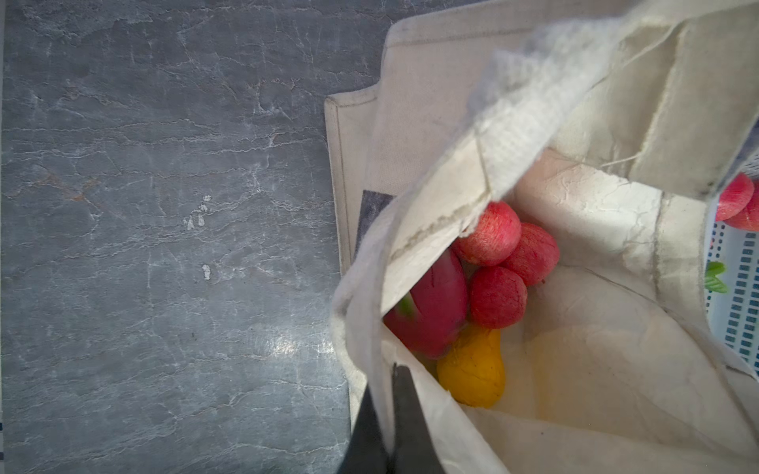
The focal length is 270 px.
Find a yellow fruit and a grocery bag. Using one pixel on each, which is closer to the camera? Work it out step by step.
Yellow fruit: at (470, 369), depth ≈ 24.9 cm
Grocery bag: at (628, 135), depth ≈ 9.3 cm
Comparison: 9.3 < 24.9
Closer: grocery bag
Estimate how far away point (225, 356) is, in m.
0.28
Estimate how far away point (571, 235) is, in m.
0.26
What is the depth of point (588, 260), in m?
0.27
